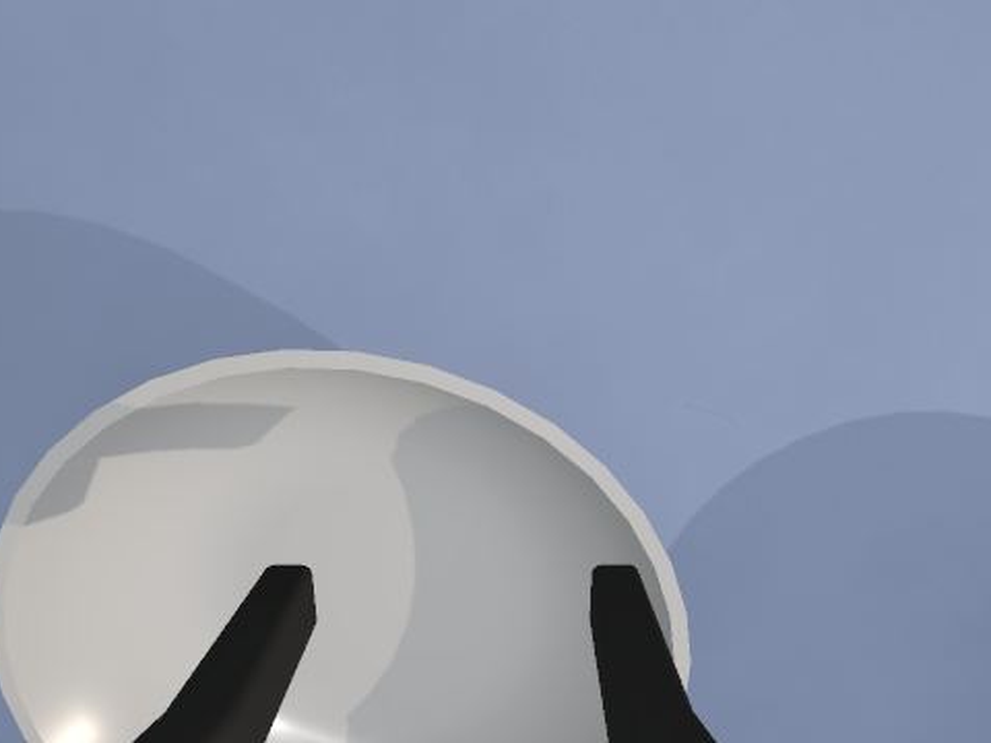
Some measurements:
The lateral correction needed for the bowl at (345, 492) is to the left.
Measured left/right from the fingertips, the spot at pixel (277, 496) sits 1.6in to the left.
Looking down the gripper's axis, the fingertips are behind the bowl at (345, 492) by 1.4in.
The fingertips would draw even with the spot at pixel (277, 496) after a forward move of 1.4in.
